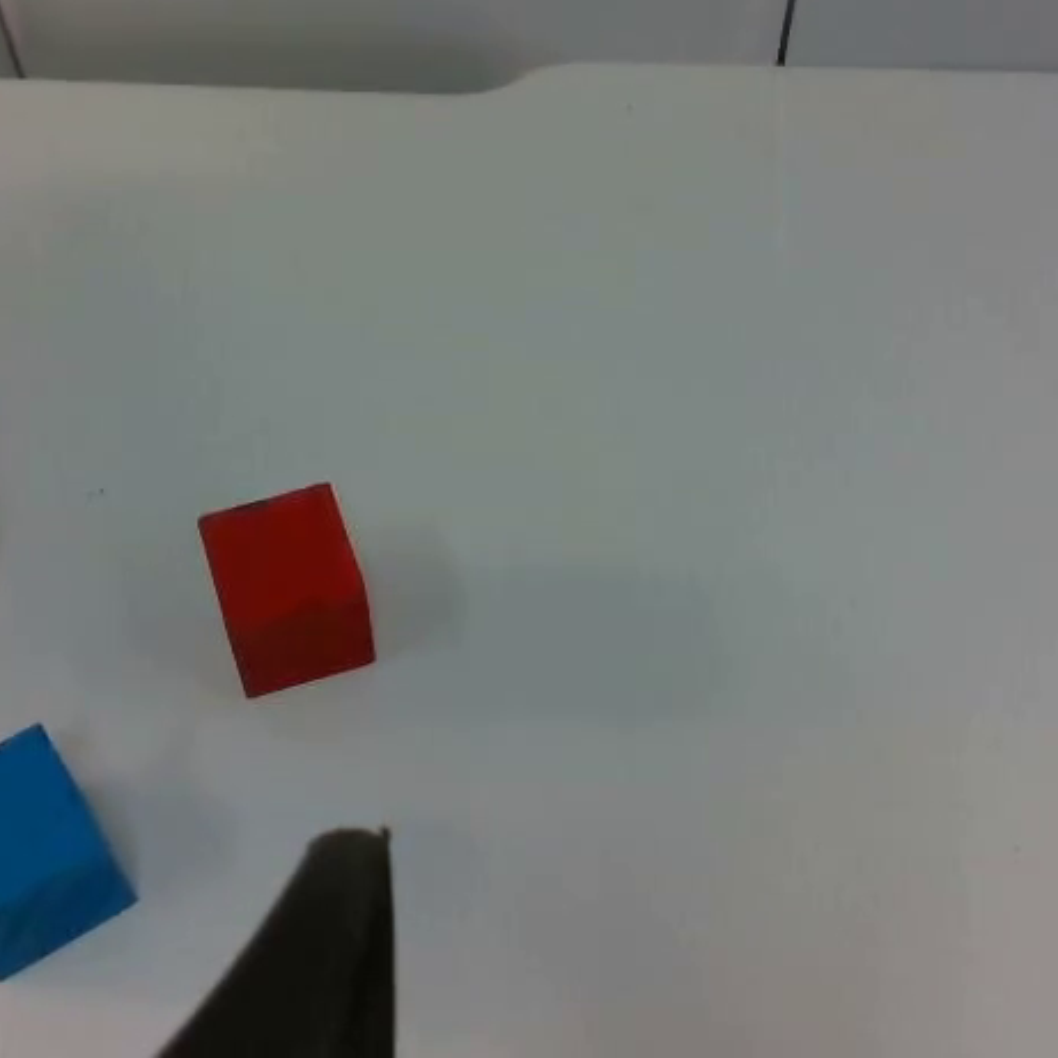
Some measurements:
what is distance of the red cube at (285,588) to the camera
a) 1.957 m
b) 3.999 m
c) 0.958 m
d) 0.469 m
d)
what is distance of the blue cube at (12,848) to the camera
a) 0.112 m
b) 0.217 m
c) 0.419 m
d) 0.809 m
c)
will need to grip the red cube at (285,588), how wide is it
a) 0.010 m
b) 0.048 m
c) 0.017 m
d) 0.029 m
b)
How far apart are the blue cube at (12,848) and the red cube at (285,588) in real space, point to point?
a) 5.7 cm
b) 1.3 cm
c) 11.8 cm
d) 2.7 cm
c)
